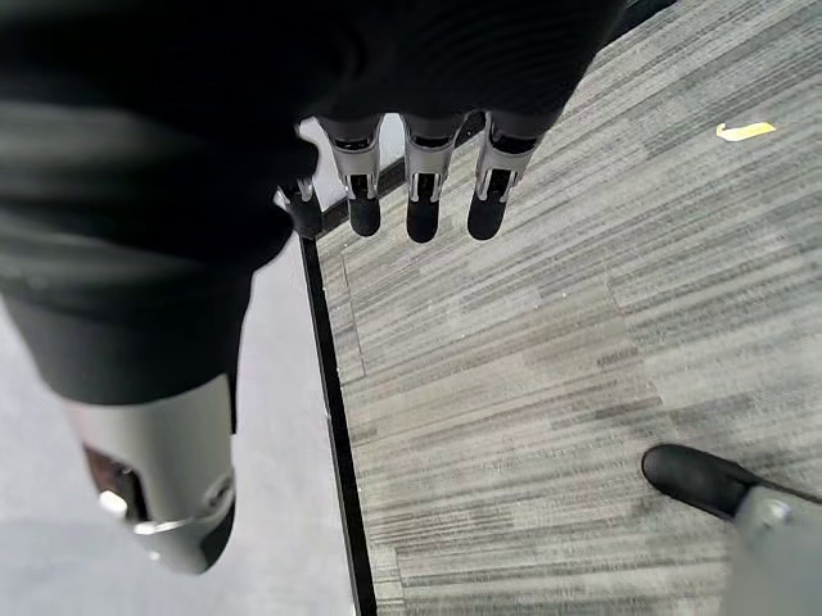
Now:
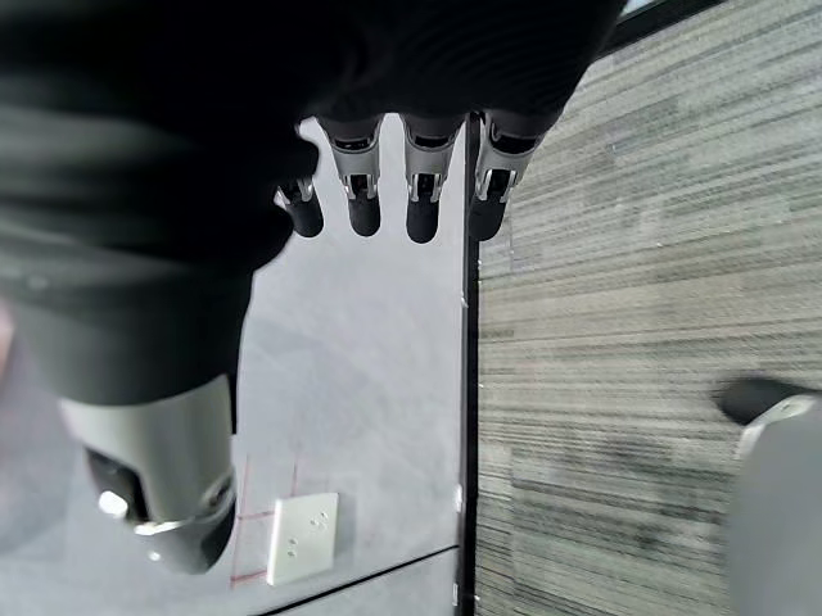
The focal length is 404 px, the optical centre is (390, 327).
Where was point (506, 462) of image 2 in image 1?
[393, 563]
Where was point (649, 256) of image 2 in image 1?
[458, 346]
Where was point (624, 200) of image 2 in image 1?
[433, 302]
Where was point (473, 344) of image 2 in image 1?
[342, 453]
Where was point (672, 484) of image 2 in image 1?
[519, 547]
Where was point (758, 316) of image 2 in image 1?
[542, 385]
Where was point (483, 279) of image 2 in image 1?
[344, 384]
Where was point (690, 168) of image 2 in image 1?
[470, 272]
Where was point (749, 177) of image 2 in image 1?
[510, 274]
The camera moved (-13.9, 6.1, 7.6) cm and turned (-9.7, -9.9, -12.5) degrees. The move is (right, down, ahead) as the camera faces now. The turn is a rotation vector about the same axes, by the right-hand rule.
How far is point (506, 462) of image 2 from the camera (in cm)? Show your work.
Same point in image 1: (393, 563)
Lens distortion: small
With the camera's turn undone = (393, 563) rotated by (9.7, 9.9, 12.5) degrees = (419, 483)
Disparity in x = 419 - 506 = -87 px
Pixels from centre = 419 - 390 = 29 px
Depth = (focal length * move right - pixels from centre * move ahead) / disparity = (404 * (-13.9) - 29 * 7.6) / (-87) = (-5615.6 - 220.4) / (-87) = -5836 / (-87) = 67.1 cm
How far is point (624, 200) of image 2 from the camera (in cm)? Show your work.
Same point in image 1: (433, 302)
Lens distortion: small
With the camera's turn undone = (433, 302) rotated by (9.7, 9.9, 12.5) degrees = (520, 249)
Disparity in x = 520 - 624 = -104 px
Pixels from centre = 520 - 390 = 130 px
Depth = (focal length * move right - pixels from centre * move ahead) / disparity = (404 * (-13.9) - 130 * 7.6) / (-104) = (-5615.6 - 988) / (-104) = -6603.6 / (-104) = 63.5 cm
